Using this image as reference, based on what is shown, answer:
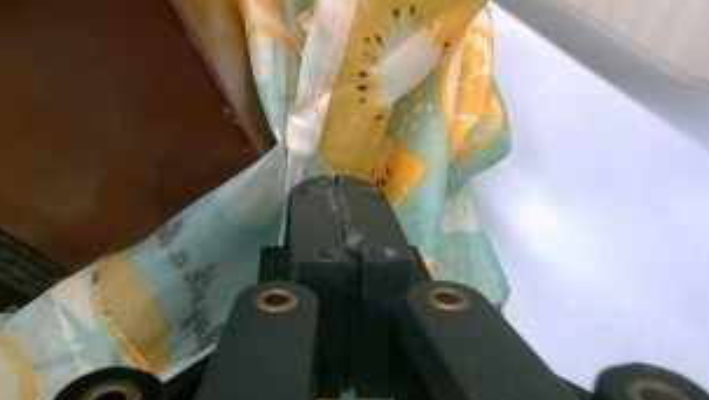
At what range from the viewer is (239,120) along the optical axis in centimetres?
8.3

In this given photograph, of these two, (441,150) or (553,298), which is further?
(553,298)

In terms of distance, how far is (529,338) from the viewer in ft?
0.395

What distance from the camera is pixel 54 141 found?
0.075m

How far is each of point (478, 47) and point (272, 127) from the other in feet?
0.162

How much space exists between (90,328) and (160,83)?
1.61 inches

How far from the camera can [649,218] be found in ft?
0.429

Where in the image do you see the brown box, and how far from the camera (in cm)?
(29, 76), 6.5 cm

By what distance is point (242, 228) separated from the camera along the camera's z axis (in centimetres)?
8.4

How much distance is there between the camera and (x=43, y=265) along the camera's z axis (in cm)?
10.8

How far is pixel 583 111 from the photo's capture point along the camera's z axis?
0.150 meters

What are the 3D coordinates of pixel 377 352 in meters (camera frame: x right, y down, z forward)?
(0.003, 0.022, 0.074)

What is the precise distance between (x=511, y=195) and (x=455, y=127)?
4.2cm

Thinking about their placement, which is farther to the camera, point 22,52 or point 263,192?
point 263,192

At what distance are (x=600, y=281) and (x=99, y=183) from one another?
0.365 feet

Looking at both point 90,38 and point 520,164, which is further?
point 520,164

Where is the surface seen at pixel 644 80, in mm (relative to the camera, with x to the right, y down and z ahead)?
(81, -34, 152)

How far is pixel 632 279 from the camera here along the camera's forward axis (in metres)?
0.124
